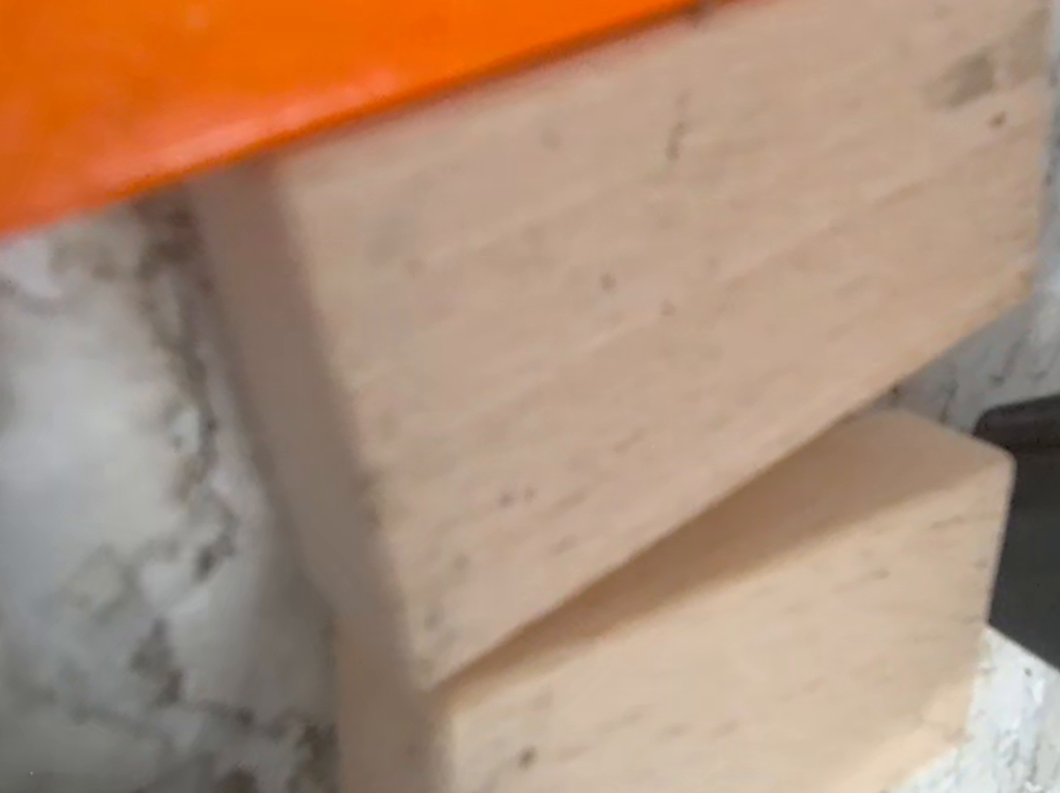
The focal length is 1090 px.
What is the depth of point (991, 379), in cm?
11.9
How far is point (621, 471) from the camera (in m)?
0.064
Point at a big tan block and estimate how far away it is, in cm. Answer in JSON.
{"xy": [573, 289], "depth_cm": 5.8}
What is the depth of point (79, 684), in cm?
6.2
